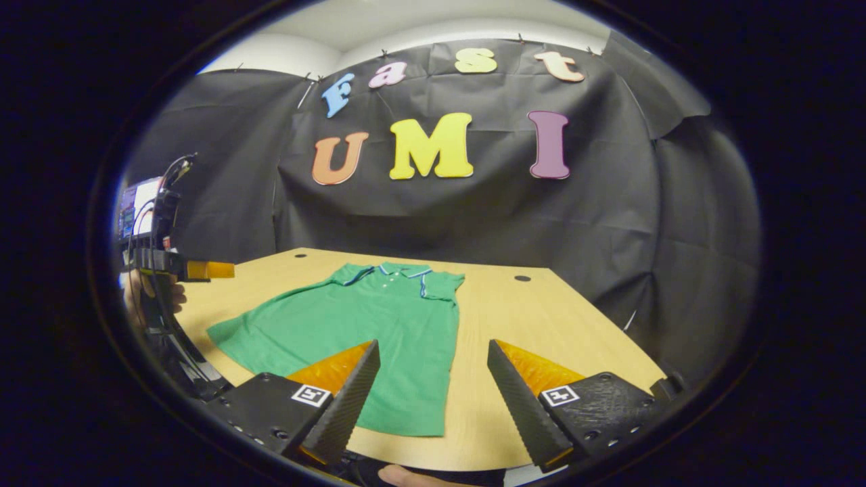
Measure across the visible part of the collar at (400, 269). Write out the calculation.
Actual size ≈ 16.7 cm
Opposite edges: (377, 268), (429, 272)
Size in the image = √((429 - 377)² + (272 - 268)²) = 52 px
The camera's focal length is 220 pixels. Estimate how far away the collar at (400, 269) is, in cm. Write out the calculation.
Distance = focal length · actual size / size in the image = 220 · 16.7 / 52 = 70.7 cm
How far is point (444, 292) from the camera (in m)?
0.512
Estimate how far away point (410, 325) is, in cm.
37.4
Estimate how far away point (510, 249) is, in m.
0.788
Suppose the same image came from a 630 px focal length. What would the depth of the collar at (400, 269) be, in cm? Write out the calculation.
Distance = focal length · actual size / size in the image = 630 · 16.7 / 52 = 202.3 cm
